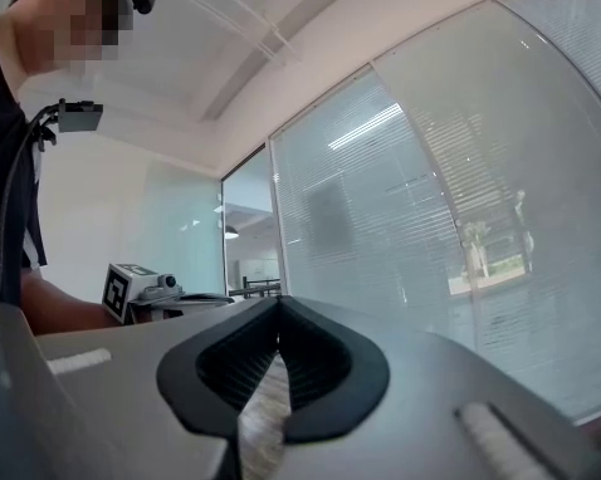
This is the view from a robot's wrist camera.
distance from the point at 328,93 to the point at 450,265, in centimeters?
128.3cm
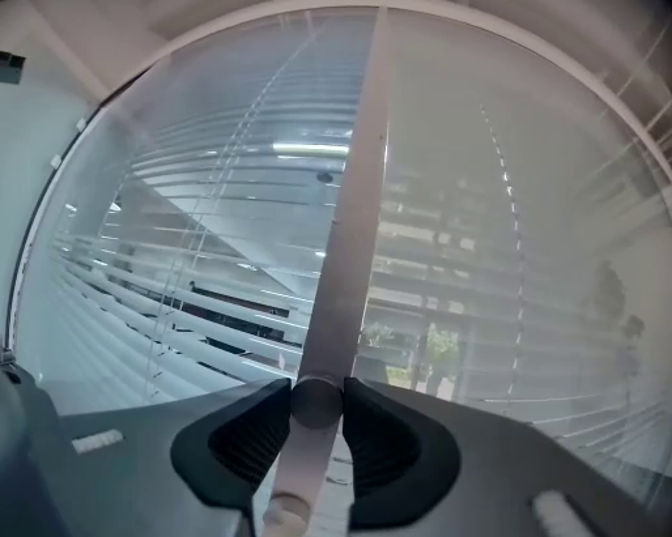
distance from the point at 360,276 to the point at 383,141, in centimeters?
11.3cm
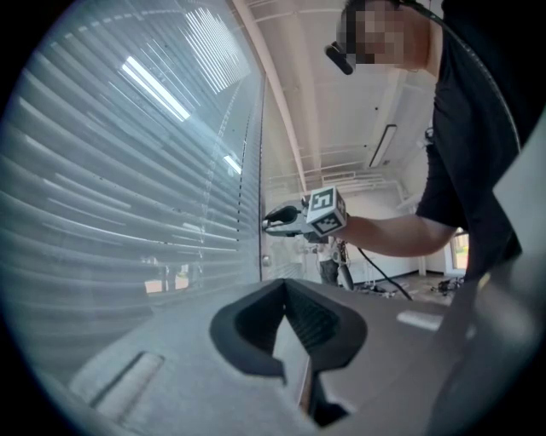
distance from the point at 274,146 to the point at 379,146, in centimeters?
245.6cm
